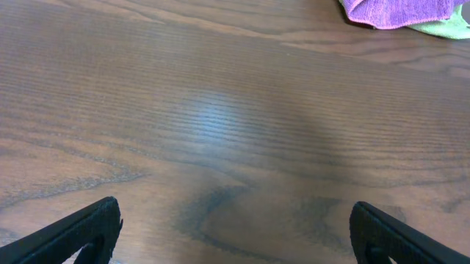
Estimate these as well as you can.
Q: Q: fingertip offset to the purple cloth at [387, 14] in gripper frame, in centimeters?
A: right 20.8cm, up 8.3cm and forward 28.7cm
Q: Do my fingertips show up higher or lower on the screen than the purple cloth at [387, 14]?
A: lower
